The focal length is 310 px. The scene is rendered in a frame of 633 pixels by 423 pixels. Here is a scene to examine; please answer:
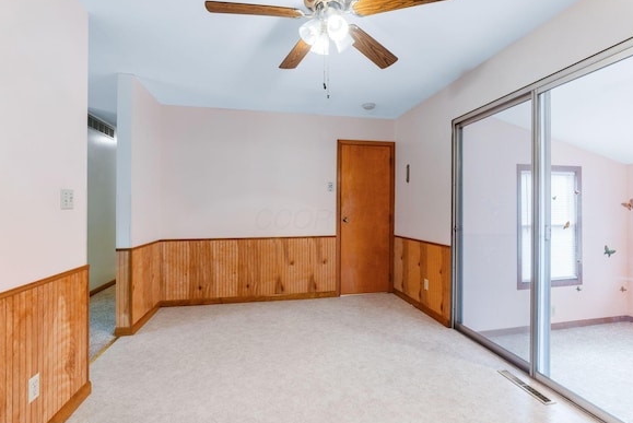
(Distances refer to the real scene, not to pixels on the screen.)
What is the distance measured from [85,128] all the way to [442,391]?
286 cm

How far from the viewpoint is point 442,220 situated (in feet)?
10.3

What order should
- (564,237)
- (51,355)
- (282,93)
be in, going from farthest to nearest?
(282,93) → (564,237) → (51,355)

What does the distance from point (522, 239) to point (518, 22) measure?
59.1 inches

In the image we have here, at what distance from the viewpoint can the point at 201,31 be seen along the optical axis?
221cm

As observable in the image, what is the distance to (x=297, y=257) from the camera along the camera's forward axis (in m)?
4.01

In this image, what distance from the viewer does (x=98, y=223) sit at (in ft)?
14.1

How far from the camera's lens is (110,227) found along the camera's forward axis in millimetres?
4688

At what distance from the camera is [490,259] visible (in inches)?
105

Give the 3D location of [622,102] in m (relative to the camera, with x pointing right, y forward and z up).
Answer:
(1.67, 1.66, 0.60)

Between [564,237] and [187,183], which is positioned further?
[187,183]

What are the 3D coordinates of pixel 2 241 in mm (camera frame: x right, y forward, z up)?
(-1332, 1338, -127)

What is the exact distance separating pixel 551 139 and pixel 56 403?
336cm

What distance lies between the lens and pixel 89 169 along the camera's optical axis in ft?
13.3

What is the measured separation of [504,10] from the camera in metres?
1.90

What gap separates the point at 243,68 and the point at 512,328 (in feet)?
10.3

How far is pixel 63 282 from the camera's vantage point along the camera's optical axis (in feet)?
5.79

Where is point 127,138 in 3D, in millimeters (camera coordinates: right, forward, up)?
(-1741, 2898, 672)

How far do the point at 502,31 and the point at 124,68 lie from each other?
3062mm

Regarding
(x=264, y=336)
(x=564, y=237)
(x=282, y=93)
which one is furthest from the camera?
(x=282, y=93)

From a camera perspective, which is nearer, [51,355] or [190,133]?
[51,355]

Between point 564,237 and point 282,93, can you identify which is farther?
point 282,93

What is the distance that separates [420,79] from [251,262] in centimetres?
280
